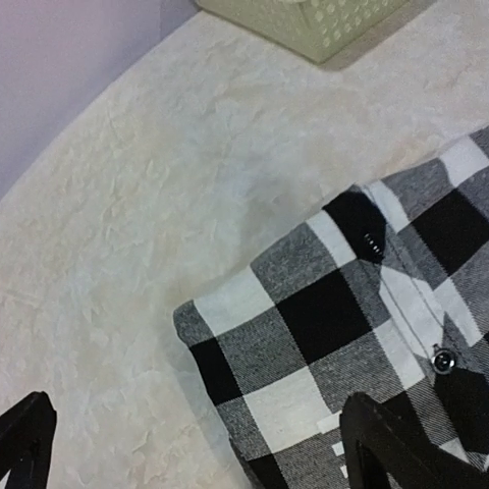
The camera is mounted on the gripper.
TCP to the black button seen at (x=444, y=361) along tool axis: 3.0 cm.
sideways offset of the black button seen at (x=444, y=361) from fingertips: Right 11.6 cm.
depth at the cloth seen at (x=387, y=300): 15.4 cm.
the cloth L-R distance from jaws: Right 9.5 cm.
